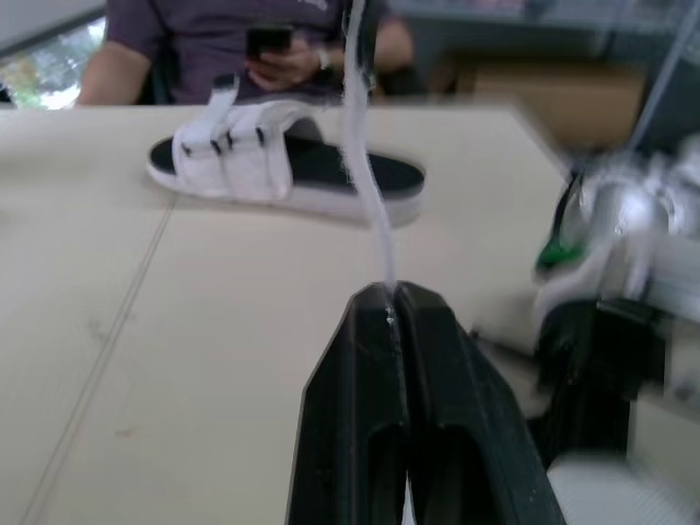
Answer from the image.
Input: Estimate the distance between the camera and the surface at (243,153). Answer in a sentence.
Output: From where the picture was taken, the surface at (243,153) is about 348mm away.
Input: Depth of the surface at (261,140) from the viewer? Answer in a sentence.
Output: The distance from the camera to the surface at (261,140) is 341mm.
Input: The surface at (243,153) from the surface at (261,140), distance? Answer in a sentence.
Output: The segment joining the surface at (243,153) and the surface at (261,140) has a length of 20mm.
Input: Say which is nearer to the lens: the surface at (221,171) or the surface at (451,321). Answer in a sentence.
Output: Comparing the surface at (221,171) and the surface at (451,321), the smaller distance from the camera belongs to the surface at (451,321).
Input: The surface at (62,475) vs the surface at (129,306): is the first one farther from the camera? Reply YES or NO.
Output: NO
